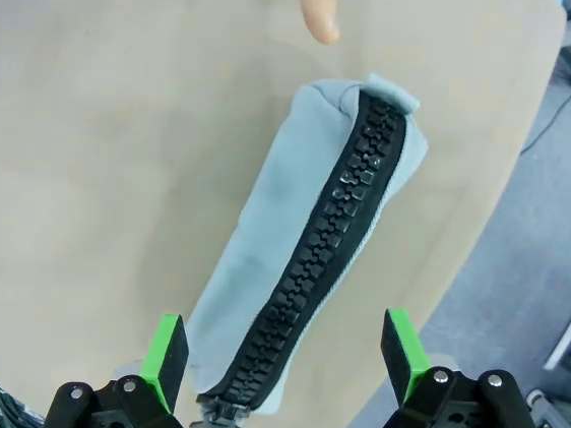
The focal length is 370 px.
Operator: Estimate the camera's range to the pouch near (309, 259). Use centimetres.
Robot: That's 16.5 cm.
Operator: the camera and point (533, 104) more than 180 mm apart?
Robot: yes
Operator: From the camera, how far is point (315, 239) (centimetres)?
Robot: The depth is 16.5 cm.
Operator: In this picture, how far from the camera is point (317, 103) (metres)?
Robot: Its depth is about 0.208 m.
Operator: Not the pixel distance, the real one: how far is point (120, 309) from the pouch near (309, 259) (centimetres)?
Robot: Close to 18.0 cm.
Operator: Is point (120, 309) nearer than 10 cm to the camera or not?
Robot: no
